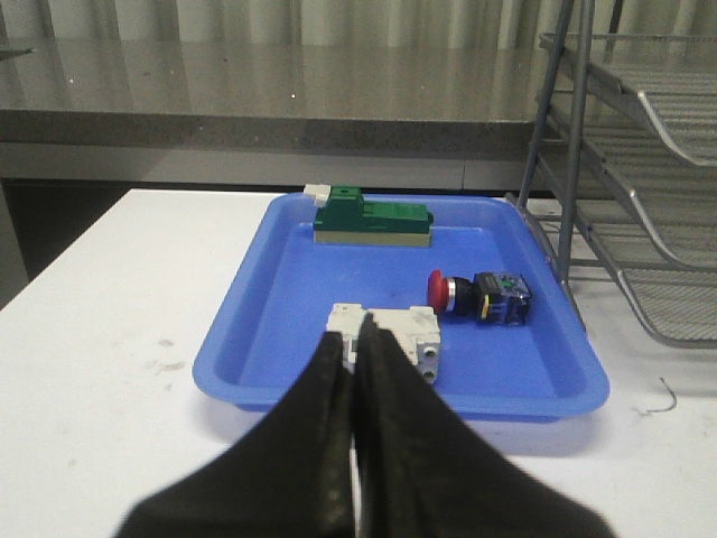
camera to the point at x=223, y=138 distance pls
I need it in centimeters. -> 66.0 cm
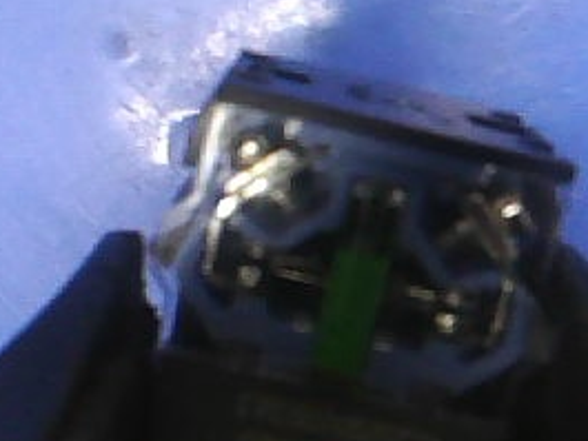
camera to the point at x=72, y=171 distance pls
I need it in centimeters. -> 24.2 cm
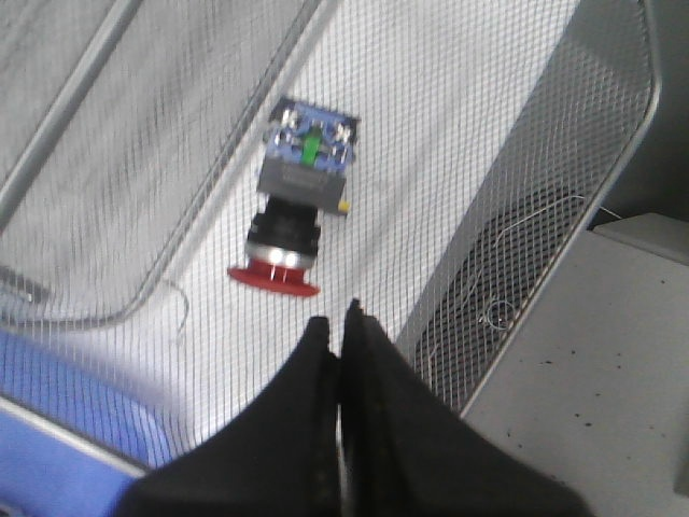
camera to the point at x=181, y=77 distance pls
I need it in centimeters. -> 30.0 cm
